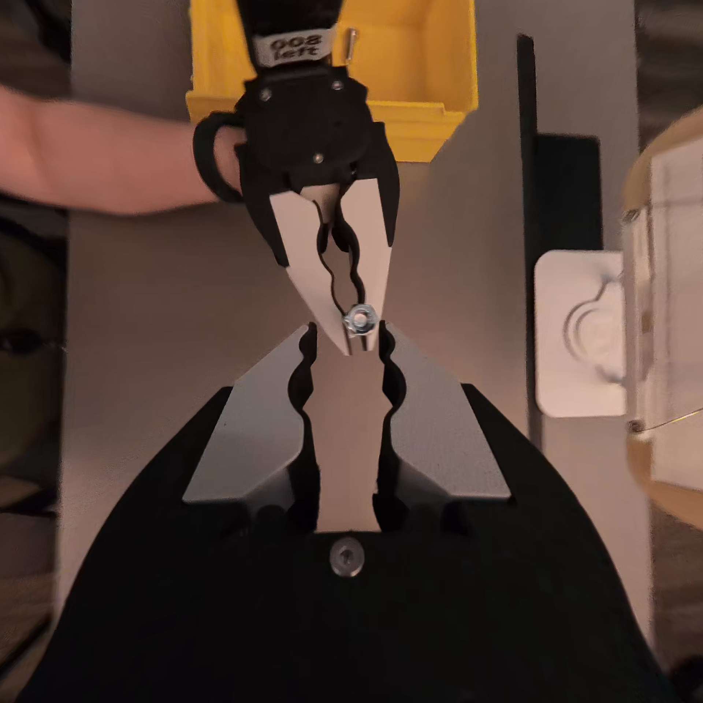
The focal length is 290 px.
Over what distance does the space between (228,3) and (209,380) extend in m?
0.461

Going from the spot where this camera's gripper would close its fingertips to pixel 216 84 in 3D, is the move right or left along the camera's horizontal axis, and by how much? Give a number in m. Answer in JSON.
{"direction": "left", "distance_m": 0.155}

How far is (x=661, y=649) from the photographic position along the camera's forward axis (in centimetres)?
118.9

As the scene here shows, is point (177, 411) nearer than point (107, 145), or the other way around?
point (107, 145)

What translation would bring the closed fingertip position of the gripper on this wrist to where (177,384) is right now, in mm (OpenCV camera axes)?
(-208, 54, 203)

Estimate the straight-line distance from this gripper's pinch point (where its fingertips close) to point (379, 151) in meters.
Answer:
0.107

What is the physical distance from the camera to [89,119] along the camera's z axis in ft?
0.860

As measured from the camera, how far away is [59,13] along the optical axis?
1025 millimetres

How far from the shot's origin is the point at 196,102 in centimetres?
27.6

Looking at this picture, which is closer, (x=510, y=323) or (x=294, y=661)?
(x=294, y=661)

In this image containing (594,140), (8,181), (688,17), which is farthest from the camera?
(688,17)

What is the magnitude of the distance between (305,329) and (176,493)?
0.073 meters

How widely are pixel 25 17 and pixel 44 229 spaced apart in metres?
1.106

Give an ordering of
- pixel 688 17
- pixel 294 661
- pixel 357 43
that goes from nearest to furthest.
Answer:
pixel 294 661 < pixel 357 43 < pixel 688 17

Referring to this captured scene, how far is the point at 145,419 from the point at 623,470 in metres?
0.636

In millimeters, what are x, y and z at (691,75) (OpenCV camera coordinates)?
(1490, -1212, 1294)

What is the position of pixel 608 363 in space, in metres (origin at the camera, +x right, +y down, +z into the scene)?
(0.355, 0.017, 0.408)

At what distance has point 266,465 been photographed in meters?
0.069

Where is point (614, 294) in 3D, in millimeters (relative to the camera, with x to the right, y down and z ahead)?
(366, -79, 410)

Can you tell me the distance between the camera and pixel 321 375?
37.3 centimetres

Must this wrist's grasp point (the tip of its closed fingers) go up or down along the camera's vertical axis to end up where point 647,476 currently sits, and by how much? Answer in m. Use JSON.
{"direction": "down", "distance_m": 0.126}

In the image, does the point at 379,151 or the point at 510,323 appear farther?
the point at 510,323

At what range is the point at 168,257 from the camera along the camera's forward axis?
0.358 m

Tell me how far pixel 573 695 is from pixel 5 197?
721 millimetres

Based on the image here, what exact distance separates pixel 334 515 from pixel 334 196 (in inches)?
13.96

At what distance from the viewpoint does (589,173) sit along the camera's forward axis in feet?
1.374

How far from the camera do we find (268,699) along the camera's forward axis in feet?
0.121
